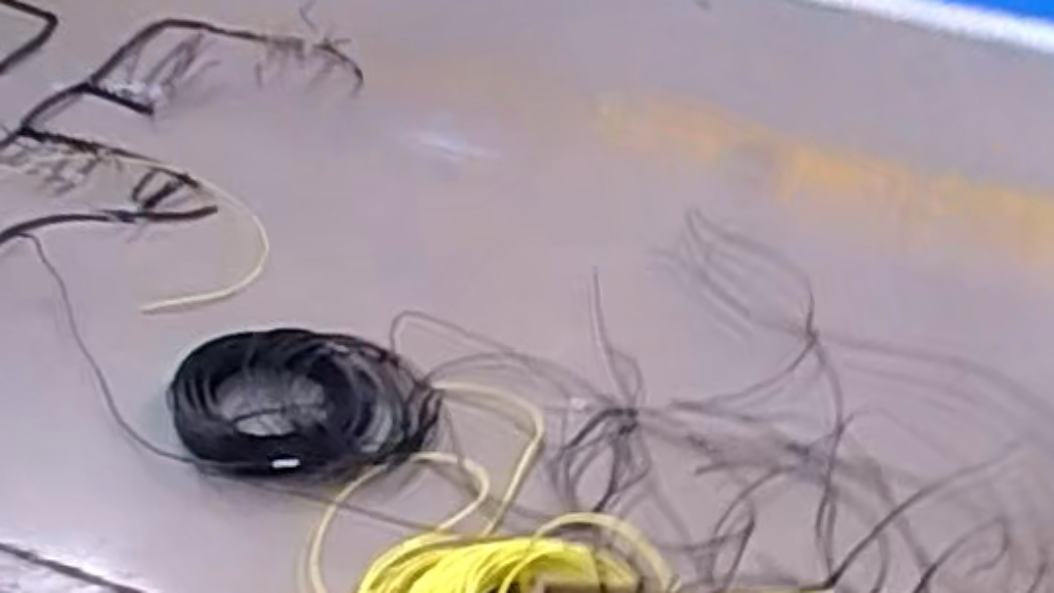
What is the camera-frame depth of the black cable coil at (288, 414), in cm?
128.8
